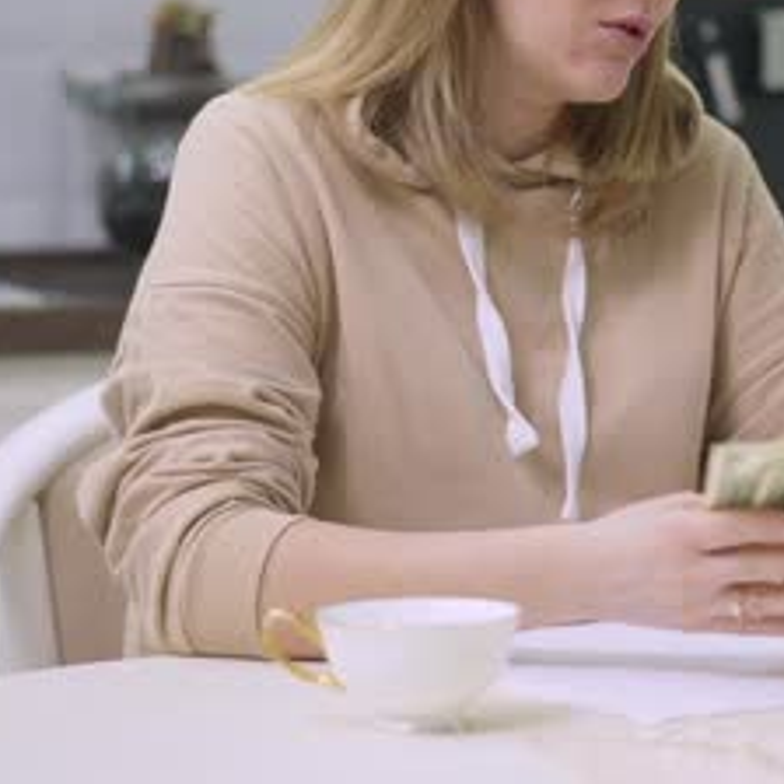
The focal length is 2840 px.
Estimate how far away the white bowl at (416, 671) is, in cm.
137.8
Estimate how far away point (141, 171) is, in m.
3.262
